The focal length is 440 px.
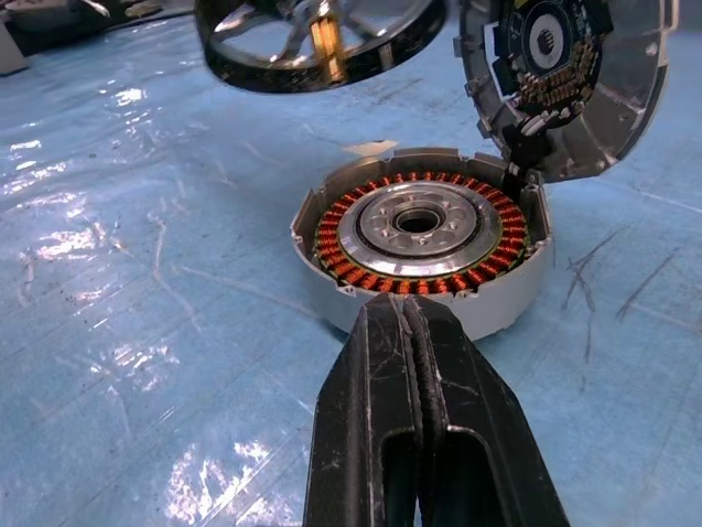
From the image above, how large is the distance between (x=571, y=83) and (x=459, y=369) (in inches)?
4.38

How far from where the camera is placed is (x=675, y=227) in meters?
0.184

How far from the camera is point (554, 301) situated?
16.2cm

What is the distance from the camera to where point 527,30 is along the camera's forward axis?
0.145m

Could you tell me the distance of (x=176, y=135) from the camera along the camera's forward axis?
33.8cm

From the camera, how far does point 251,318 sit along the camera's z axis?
0.579ft

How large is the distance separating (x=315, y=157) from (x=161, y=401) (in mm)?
179

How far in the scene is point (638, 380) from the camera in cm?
13.4

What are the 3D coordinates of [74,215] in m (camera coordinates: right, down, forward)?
(-0.168, -0.029, 0.261)

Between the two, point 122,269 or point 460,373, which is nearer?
point 460,373

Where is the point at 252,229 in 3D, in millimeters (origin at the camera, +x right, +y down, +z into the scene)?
(-51, -17, 225)

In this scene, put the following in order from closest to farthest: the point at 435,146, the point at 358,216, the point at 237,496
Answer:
1. the point at 237,496
2. the point at 358,216
3. the point at 435,146

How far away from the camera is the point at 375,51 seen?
0.150 meters

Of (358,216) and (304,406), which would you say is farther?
(358,216)

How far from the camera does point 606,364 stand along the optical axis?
0.459ft

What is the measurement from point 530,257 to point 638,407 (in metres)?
0.054

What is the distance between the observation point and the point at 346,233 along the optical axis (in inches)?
6.53

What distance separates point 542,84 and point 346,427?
0.136 m

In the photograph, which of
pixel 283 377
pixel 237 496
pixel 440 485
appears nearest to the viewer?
pixel 440 485

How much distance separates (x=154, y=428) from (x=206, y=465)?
0.025 meters

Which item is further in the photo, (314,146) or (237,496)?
(314,146)

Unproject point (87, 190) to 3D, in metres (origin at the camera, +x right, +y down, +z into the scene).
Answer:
(-0.174, -0.048, 0.283)

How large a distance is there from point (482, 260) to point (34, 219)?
0.266m
